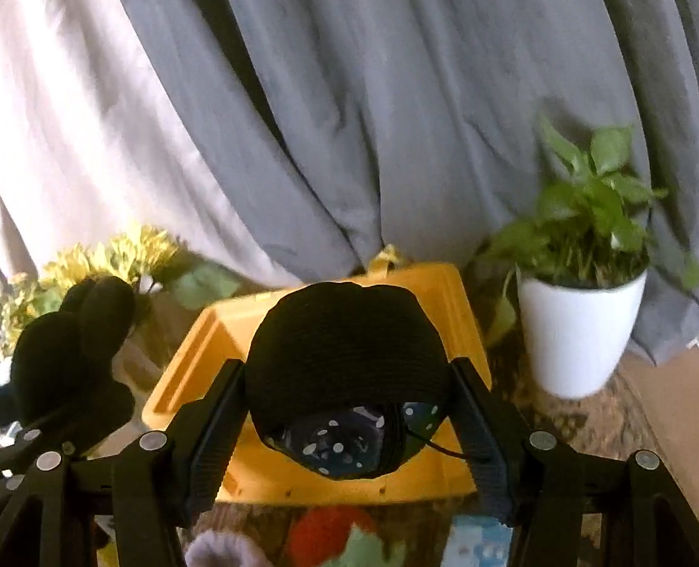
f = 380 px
[request] Compute the depth of the surface at (436, 290) in camera coordinates.
a) 31 inches b) 16 inches c) 8 inches
[reply] b) 16 inches
[request] Depth estimate for the surface at (321, 137), please.
a) 8 inches b) 16 inches
[reply] b) 16 inches
[request] The surface at (557, 76) or the surface at (467, 25): which one is nearer the camera?
a) the surface at (557, 76) b) the surface at (467, 25)
[reply] a) the surface at (557, 76)
[request] Please report the distance between the lens and the surface at (615, 150).
a) 17 inches b) 11 inches
[reply] b) 11 inches
